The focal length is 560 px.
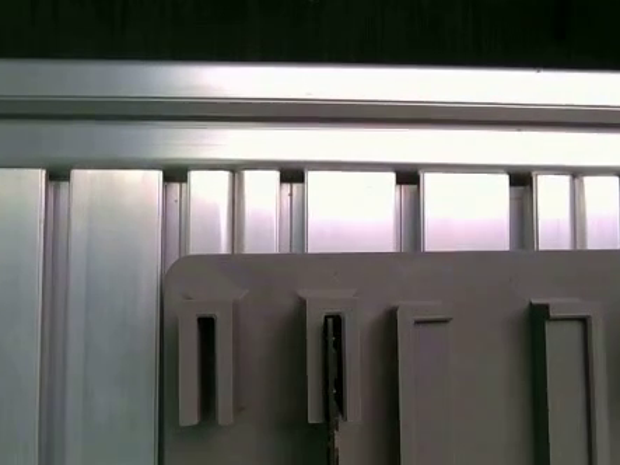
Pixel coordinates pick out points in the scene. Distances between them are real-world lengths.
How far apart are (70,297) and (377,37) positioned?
959mm

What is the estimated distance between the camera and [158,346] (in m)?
0.18

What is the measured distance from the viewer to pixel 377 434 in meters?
0.17

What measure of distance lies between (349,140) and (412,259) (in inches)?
1.81

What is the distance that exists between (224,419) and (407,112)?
0.387 ft

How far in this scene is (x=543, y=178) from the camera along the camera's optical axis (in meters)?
0.20

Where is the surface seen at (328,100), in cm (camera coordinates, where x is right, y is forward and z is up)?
(0.6, 19.2, 4.5)

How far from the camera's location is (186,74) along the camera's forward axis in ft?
0.62

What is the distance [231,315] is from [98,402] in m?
0.06

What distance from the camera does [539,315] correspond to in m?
0.18

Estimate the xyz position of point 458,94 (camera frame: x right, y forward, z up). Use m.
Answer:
(0.051, 0.196, 0.047)

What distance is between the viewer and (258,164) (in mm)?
190

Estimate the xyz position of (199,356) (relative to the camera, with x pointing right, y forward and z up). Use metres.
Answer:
(-0.031, 0.155, -0.035)

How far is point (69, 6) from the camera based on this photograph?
999 millimetres

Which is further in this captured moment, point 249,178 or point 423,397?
point 249,178

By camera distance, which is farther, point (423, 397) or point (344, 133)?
point (344, 133)

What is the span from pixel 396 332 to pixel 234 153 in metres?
0.08

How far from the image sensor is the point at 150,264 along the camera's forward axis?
0.599ft

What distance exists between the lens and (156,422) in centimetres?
17.6

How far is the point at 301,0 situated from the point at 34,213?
952 mm
